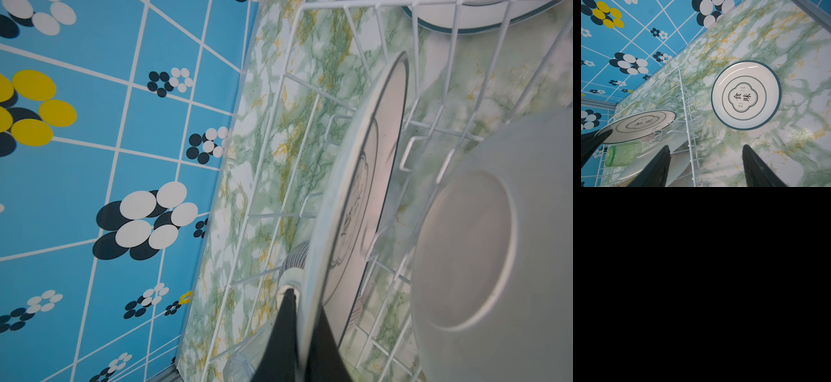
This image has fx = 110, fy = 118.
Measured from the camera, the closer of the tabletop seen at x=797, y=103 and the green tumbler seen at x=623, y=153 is the tabletop.
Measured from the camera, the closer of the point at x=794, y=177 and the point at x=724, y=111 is the point at x=794, y=177.
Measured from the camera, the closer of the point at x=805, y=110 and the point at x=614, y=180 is the point at x=805, y=110.
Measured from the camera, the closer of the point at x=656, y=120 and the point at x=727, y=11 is the point at x=656, y=120.
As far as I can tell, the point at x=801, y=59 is 9.5 inches from the camera.
